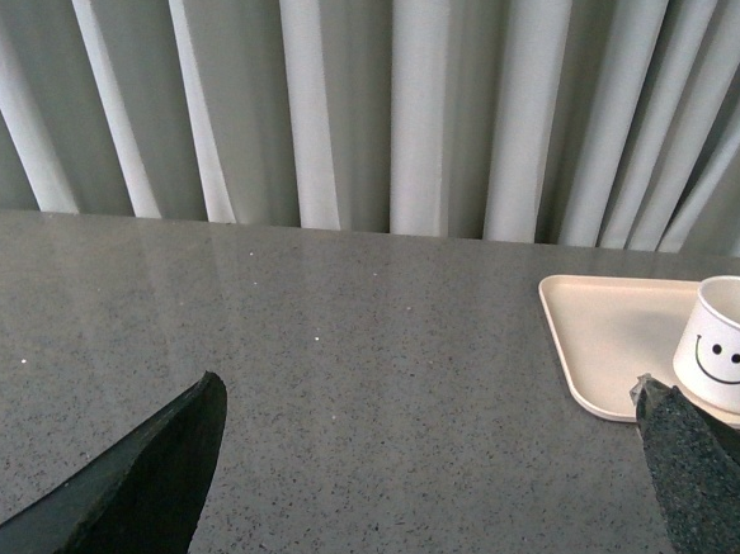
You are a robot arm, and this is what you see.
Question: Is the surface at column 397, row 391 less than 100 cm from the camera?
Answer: Yes

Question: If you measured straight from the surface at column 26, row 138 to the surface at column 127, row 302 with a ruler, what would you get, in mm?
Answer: 324

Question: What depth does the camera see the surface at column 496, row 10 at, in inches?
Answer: 22.3

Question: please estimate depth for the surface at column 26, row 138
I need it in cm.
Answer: 69.7

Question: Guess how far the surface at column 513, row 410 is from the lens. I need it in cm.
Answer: 41.4

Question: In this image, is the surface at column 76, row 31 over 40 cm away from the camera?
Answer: Yes

